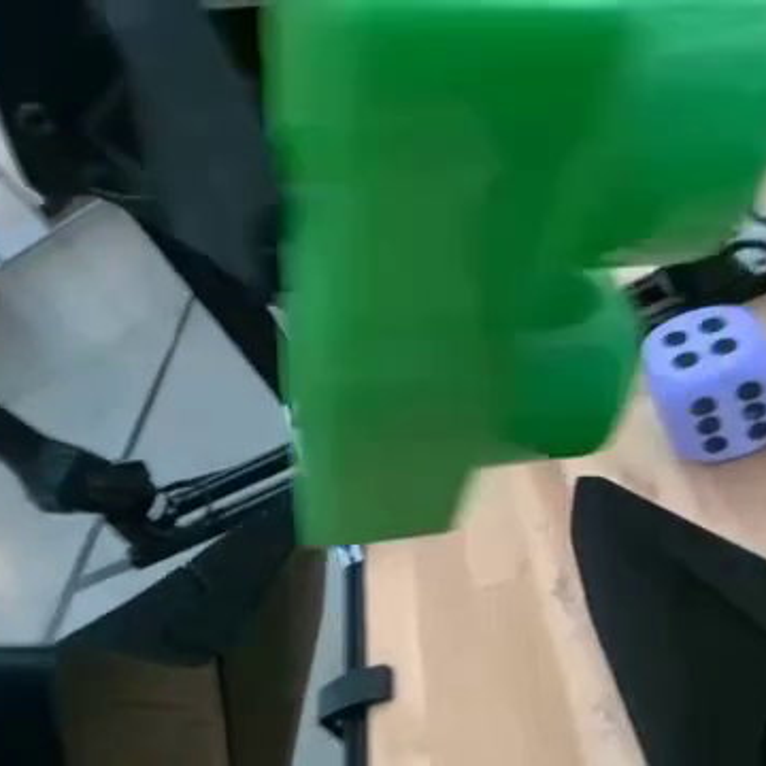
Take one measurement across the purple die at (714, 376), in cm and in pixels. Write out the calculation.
Real size ≈ 10.5 cm
Edges: (690, 312), (744, 455)
Size in pixels = √((744 − 690)² + (455 − 312)²) = 153 px
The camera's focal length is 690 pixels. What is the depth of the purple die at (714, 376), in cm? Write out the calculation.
Depth = focal length × real size / size in pixels = 690 × 10.5 / 153 = 47.4 cm
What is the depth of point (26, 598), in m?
2.483
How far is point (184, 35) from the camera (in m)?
0.083
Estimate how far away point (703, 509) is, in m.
0.462
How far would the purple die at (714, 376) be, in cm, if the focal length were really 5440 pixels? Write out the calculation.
Depth = focal length × real size / size in pixels = 5440 × 10.5 / 153 = 373.3 cm
